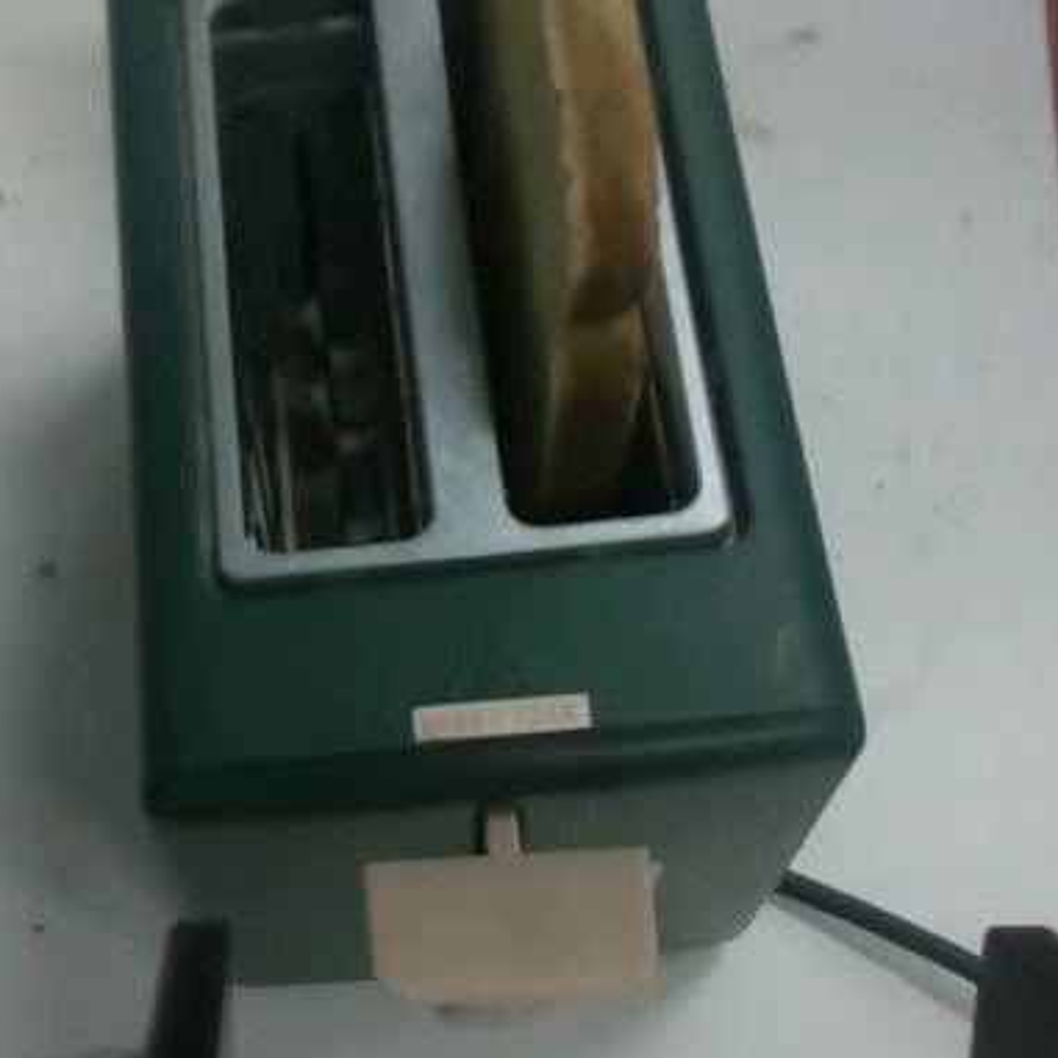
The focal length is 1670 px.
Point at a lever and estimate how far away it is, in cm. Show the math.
Location: (512, 926)
Opposite edges: (367, 928), (654, 892)
Span in the image = sqrt((654 - 367)^2 + (928 - 892)^2) = 289 px
Actual span ≈ 5.4 cm
Depth = focal length * actual span / span in the image = 1670 * 5.4 / 289 = 31.2 cm
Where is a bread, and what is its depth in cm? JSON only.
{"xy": [587, 209], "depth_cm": 28.0}
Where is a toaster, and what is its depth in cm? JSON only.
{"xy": [492, 653], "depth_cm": 29.7}
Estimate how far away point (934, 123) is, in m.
0.53
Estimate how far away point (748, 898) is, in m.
0.39
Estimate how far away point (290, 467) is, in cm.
41.0
